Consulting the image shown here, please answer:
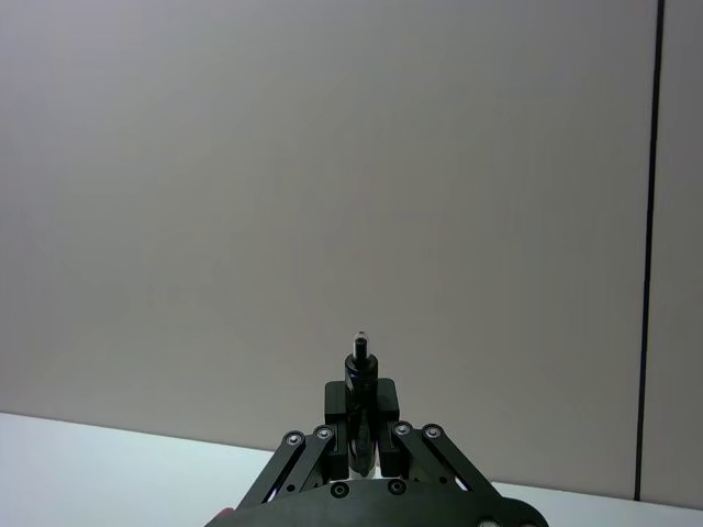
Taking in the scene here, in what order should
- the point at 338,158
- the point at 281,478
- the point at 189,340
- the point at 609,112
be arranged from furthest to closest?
the point at 189,340
the point at 338,158
the point at 609,112
the point at 281,478

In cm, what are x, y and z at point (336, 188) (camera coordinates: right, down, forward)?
(-1.9, -8.4, 48.4)

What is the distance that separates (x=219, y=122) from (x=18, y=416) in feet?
2.099

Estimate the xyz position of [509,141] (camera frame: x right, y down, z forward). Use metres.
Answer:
(0.150, -0.118, 0.415)

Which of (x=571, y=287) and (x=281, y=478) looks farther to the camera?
(x=571, y=287)

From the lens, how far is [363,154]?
0.465m

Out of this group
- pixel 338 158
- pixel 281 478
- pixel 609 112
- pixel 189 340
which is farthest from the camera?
pixel 189 340

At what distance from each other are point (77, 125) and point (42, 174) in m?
0.107

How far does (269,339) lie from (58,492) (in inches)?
13.89

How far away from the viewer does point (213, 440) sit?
0.640 metres

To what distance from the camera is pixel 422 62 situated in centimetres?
41.6

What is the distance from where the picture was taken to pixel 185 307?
23.40 inches

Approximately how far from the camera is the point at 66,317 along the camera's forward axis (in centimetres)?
67.2

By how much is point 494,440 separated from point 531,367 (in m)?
0.103

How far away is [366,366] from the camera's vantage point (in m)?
0.151

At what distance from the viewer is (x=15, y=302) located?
27.77 inches

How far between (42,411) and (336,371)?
0.581m

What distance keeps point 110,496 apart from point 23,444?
0.735 ft

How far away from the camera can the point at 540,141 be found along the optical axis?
40.6cm

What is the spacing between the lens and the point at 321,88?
1.508 feet

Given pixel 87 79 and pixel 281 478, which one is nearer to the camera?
pixel 281 478

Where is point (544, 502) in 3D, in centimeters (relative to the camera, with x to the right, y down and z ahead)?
(21.3, 26.7, 47.8)

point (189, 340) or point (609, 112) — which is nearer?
point (609, 112)
